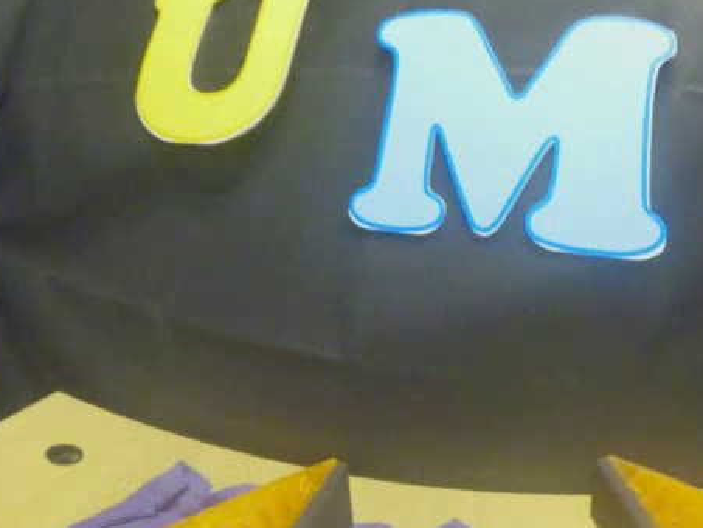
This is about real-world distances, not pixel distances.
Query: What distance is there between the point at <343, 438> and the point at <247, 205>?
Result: 13.2 in
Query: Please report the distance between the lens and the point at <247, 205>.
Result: 23.5 in
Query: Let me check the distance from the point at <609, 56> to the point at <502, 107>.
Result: 5.3 in
